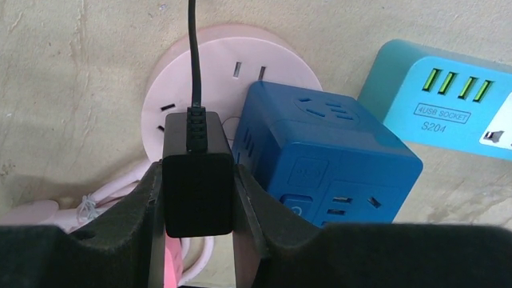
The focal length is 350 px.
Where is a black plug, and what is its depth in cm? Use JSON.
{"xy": [198, 182], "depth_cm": 12.5}
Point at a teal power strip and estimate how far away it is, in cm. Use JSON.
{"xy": [454, 100], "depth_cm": 18.3}
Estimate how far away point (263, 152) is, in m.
0.14
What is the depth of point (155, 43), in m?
0.19
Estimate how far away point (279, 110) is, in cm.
14.7
